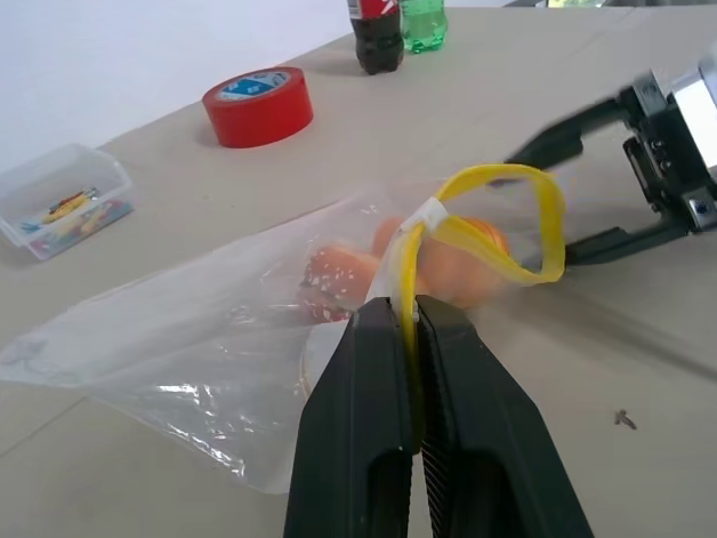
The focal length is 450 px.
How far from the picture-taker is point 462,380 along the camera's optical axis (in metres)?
0.07

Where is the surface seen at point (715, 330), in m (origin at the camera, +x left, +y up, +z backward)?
(-0.149, -0.026, -0.186)

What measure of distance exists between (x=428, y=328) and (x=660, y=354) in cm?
15.6

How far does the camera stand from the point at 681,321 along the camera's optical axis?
192 mm

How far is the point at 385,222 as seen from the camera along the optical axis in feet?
0.89

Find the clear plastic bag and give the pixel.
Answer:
(208, 338)

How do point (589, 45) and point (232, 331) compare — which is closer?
point (232, 331)

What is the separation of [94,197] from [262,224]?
189 millimetres

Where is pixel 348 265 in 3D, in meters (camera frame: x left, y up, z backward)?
(0.005, 0.002, -0.210)

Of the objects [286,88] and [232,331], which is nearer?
[232,331]

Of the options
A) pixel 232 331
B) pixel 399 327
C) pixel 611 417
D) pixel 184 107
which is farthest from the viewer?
pixel 184 107

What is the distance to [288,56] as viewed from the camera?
0.66 meters

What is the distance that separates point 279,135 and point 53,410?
30.8 centimetres

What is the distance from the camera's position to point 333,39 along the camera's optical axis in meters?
0.70

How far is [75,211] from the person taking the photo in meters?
0.35

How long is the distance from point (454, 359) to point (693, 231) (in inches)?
6.84

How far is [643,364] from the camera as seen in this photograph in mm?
181

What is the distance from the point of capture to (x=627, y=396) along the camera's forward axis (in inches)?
6.78
